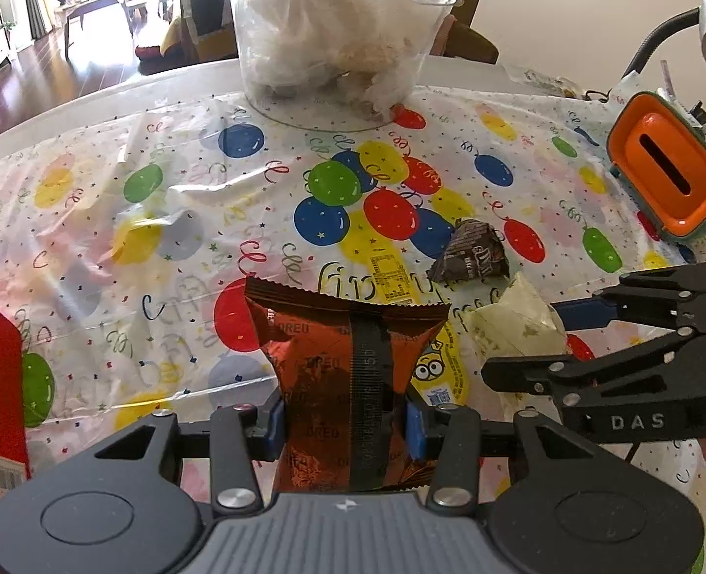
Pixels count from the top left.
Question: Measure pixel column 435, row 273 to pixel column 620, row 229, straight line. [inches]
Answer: roughly 10.9 inches

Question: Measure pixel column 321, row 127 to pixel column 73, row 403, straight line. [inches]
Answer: roughly 12.3 inches

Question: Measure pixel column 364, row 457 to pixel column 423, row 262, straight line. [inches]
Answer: roughly 6.8 inches

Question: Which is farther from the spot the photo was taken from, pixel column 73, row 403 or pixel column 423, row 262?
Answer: pixel column 423, row 262

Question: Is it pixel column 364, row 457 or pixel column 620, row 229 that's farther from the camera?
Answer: pixel column 620, row 229

